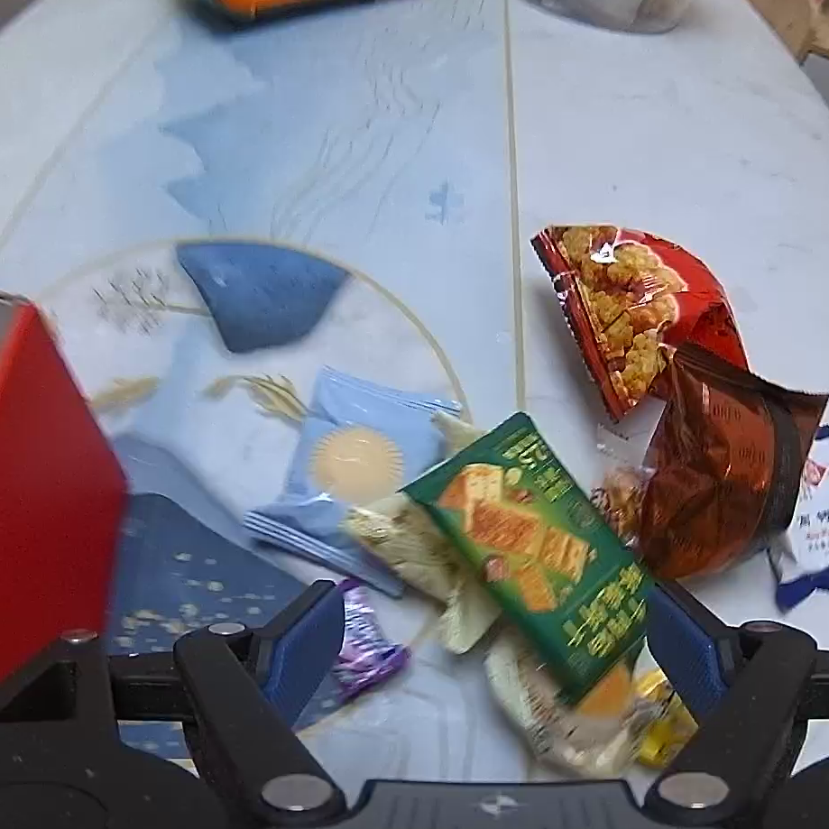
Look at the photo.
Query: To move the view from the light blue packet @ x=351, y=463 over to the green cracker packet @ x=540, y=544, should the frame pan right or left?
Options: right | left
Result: right
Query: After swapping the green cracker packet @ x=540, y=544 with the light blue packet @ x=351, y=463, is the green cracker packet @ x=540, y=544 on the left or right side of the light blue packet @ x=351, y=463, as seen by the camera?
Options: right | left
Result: left
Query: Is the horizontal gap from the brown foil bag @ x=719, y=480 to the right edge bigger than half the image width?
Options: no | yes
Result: no
